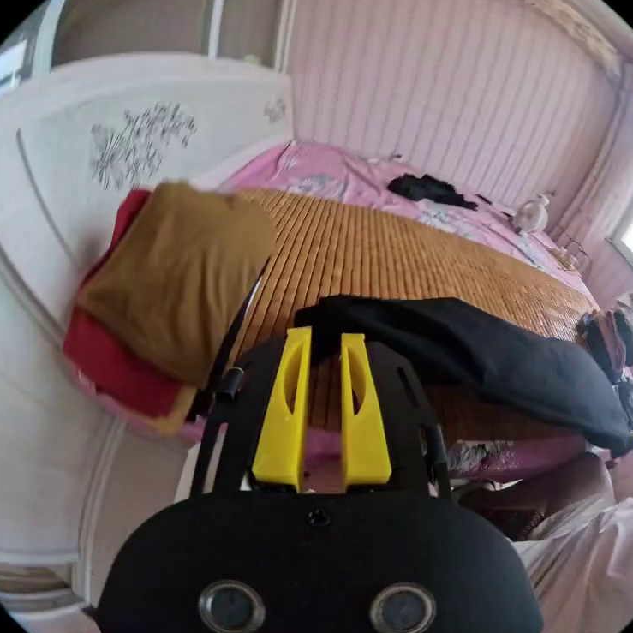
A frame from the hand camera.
Prompt: Work out whether the surface at 496,243 or the surface at 154,269 is the more distant one.
A. the surface at 496,243 B. the surface at 154,269
Response: A.

Prompt: How far is the surface at 395,199 away from the surface at 496,243?
A. 59.3 cm B. 28.8 cm
Response: A.

Prompt: What's the distance to the surface at 442,176 from the camera position?
A. 174.3 cm B. 103.4 cm C. 61.4 cm D. 293.6 cm
Response: A.

